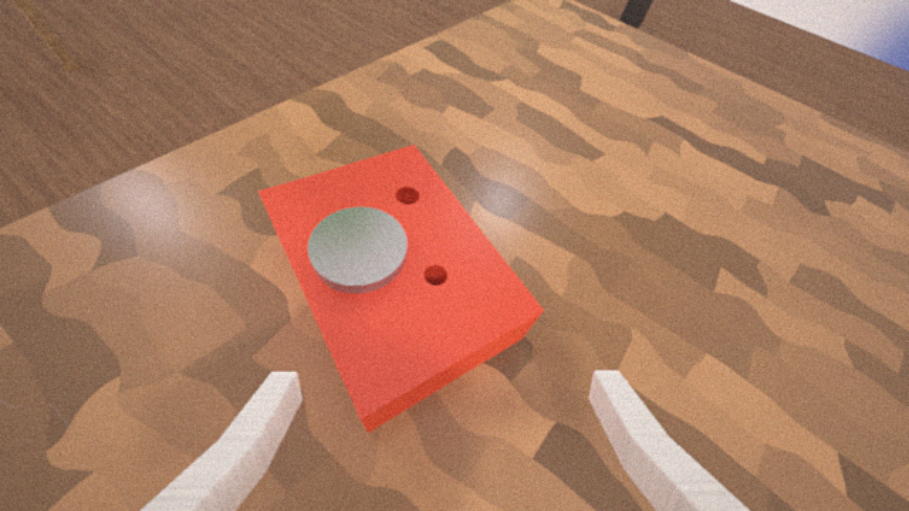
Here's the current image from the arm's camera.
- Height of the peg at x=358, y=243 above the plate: 0.3 inches
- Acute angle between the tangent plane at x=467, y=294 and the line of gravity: 90°
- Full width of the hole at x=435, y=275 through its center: 0.5 inches
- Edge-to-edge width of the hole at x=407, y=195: 0.5 inches
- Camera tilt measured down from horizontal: 56°
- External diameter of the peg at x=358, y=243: 1.8 inches
